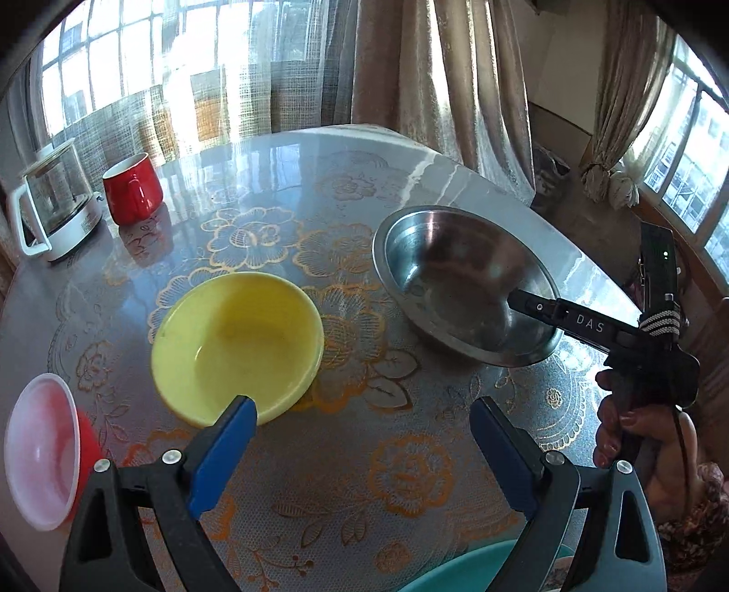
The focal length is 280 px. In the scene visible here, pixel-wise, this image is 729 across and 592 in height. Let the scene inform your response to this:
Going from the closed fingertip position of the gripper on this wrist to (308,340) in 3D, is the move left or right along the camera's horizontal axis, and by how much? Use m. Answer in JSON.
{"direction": "left", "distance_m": 0.033}

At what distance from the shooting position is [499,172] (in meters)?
1.02

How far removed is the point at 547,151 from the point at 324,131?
5.903 feet

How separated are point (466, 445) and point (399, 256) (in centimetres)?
16.8

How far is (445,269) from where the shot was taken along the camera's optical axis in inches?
10.77

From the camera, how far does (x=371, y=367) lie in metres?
0.21

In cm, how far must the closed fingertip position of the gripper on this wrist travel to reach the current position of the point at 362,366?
7.6

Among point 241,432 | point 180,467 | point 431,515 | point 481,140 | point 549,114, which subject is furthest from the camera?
point 549,114

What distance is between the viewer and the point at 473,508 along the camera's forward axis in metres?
0.15

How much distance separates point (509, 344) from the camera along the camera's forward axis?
218 millimetres

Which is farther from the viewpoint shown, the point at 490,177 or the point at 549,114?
the point at 549,114

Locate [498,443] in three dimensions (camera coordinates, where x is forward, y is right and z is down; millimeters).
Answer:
(82, 47, 44)

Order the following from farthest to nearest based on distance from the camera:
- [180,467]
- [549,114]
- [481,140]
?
[549,114] → [481,140] → [180,467]

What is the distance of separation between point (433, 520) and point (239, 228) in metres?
0.34

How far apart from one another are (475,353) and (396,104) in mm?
927

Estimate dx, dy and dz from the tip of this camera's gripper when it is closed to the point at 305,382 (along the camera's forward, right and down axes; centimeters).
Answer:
(1.9, -3.1, 0.1)

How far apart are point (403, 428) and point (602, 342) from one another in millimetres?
143

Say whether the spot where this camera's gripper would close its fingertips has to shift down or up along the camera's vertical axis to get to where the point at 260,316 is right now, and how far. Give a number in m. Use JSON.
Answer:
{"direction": "up", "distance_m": 0.035}

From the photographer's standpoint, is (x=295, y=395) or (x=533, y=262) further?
(x=533, y=262)

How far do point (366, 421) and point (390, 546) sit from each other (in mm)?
88

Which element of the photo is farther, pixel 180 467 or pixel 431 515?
pixel 431 515

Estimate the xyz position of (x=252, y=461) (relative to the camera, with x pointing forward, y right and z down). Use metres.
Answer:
(0.153, -0.070, 0.092)

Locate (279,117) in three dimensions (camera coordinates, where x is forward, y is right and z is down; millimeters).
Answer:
(717, -272, -657)

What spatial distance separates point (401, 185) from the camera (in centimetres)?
40.5

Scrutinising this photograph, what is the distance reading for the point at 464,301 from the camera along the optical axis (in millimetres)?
255

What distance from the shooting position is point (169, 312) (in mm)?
162

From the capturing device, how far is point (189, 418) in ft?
0.41
